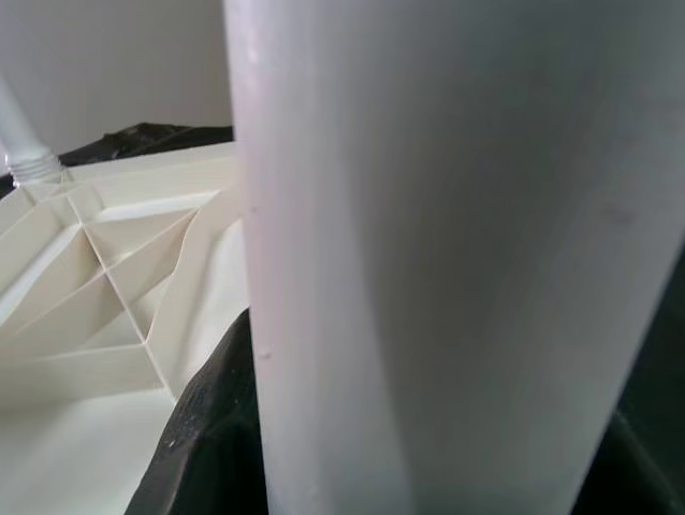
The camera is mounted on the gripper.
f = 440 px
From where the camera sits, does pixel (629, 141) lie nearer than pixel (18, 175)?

yes

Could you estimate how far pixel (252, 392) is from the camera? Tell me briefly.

Looks like 6.4 centimetres.

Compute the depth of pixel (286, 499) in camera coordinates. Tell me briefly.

Roughly 6.1 centimetres from the viewpoint.

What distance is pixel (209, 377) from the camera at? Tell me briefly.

6.6 centimetres from the camera.

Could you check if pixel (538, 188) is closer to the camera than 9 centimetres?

yes

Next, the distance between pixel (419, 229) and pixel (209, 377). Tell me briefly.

3.9 centimetres or so.

